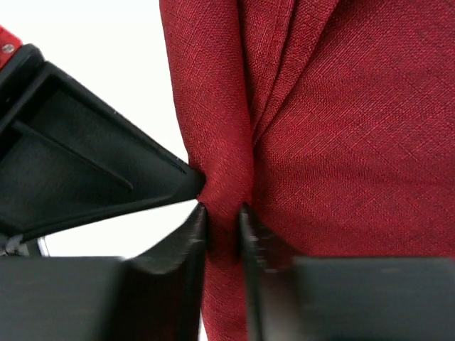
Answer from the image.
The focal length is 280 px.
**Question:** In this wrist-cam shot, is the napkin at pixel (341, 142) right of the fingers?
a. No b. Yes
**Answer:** b

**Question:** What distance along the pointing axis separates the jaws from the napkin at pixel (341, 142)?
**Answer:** 12 millimeters.

